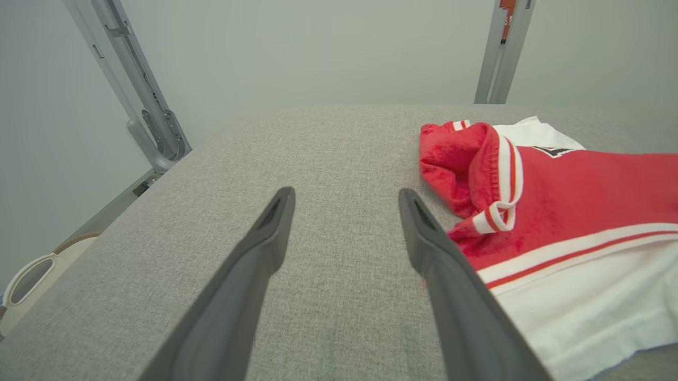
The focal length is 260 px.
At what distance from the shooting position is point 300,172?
11.14 inches

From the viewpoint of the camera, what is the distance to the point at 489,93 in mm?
667

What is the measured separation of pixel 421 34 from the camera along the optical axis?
2.014ft

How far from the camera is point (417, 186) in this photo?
0.244 meters

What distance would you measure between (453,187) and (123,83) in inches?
37.27

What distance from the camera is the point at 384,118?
0.371m

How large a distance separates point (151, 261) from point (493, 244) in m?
0.272

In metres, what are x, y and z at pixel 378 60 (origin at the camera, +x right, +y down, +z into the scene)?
(0.104, -0.314, 0.665)

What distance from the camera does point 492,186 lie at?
179mm

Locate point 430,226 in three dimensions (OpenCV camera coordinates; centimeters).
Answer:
(3.1, 1.5, 8.7)

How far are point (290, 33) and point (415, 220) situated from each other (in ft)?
2.337

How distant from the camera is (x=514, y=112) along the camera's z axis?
0.350 meters

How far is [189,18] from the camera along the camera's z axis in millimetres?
679

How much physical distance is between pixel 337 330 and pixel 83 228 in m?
0.849

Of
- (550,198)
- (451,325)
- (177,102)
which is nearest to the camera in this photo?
(451,325)

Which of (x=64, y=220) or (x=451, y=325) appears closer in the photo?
(x=451, y=325)

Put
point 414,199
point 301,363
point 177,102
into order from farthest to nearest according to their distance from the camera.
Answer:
1. point 177,102
2. point 301,363
3. point 414,199

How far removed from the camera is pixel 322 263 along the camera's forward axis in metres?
0.195

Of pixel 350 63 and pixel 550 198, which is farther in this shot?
pixel 350 63

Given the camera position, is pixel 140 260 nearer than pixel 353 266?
No

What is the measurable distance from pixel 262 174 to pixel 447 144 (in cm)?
19.2

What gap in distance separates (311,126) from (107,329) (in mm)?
300

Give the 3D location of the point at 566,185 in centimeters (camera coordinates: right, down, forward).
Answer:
(16.4, 0.3, 18.1)
